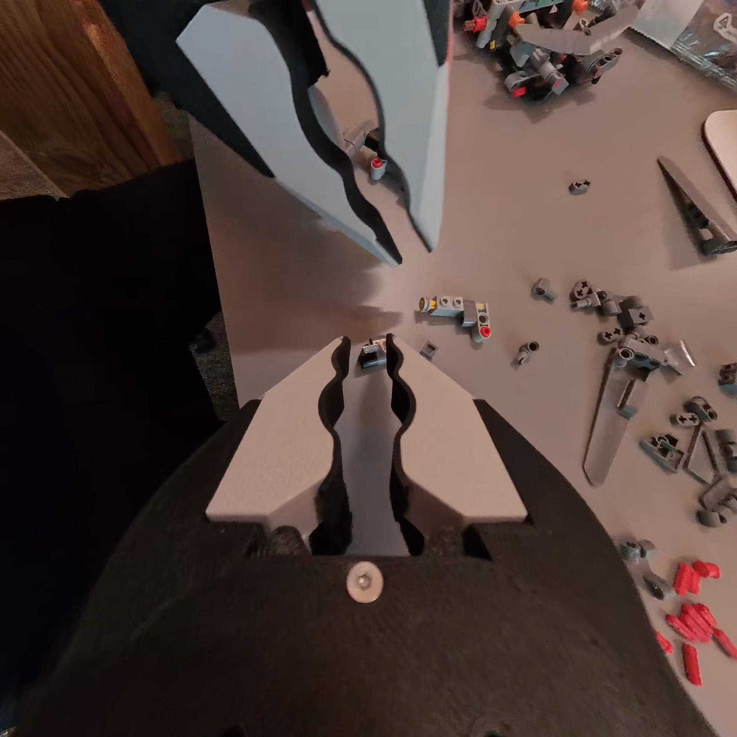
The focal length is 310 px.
[request] From this vantage point, how far off is the point at (434, 244), in cm? No need to be exact. Don't use digits.
[reply] fourteen centimetres
[request] At what distance from the camera does the point at (736, 131) appear, in cm? No need to be exact. Don't use digits.
[reply] twenty-six centimetres
[request] what is distance of the point at (173, 425) to the camera
[cm] No need to be exact. Don't use digits.
[reply] thirty-two centimetres
[request] Need to know the nearer one: the point at (484, 229) or the point at (380, 493).
[reply] the point at (380, 493)
[request] Depth to the point at (318, 315), please. [cm] No need to be exact. Don't use digits.
[reply] seventeen centimetres
[request] How far from the camera would you say the point at (661, 507) is, in cm? No need to be exact. Don't use digits.
[reply] seventeen centimetres
[request] In the actual world, the point at (484, 229) is how far from the point at (736, 131), in cm? No need to be exact. Don't use digits.
[reply] twenty-six centimetres
[request] Find the distance between the point at (318, 315) and the point at (434, 244). [cm] No need to be exact. Don't use digits.
[reply] seven centimetres
